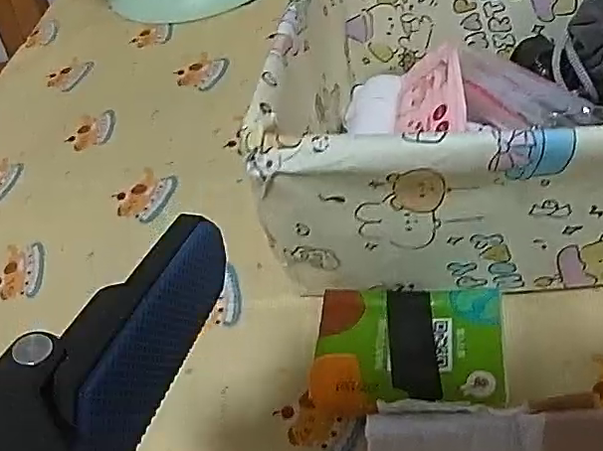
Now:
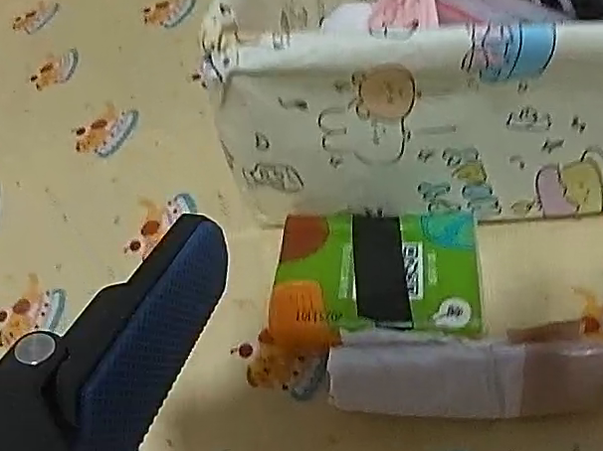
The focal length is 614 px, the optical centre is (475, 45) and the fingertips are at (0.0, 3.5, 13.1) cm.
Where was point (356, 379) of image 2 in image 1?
[391, 442]
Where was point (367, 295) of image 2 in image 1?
[400, 366]
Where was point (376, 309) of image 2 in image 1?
[409, 380]
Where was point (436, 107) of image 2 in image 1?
[464, 200]
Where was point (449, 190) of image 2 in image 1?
[476, 268]
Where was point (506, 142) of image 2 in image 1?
[530, 228]
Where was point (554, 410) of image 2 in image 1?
out of view
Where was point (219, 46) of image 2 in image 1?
[262, 148]
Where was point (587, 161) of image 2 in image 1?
out of view
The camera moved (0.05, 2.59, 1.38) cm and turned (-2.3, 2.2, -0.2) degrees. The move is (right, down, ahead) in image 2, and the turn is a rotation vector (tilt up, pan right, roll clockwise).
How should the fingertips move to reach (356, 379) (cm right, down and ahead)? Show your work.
Same point in image 1: (391, 442)
Lens distortion: too large to triangulate
Estimated depth ≈ 16.5 cm
Right of the camera ≈ -3.6 cm
Down from the camera ≈ 10.2 cm
Offset = (right, down, depth) - fingertips = (-3.6, 10.2, 16.5) - (0.0, 3.5, 13.1) = (-3.6, 6.7, 3.4) cm
Is that point where the fingertips would close? no
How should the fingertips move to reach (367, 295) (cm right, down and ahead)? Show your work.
Same point in image 1: (400, 366)
Lens distortion: too large to triangulate
Estimated depth ≈ 18.9 cm
Right of the camera ≈ -3.6 cm
Down from the camera ≈ 8.3 cm
Offset = (right, down, depth) - fingertips = (-3.6, 8.3, 18.9) - (0.0, 3.5, 13.1) = (-3.6, 4.8, 5.8) cm
Is that point where the fingertips would close? no
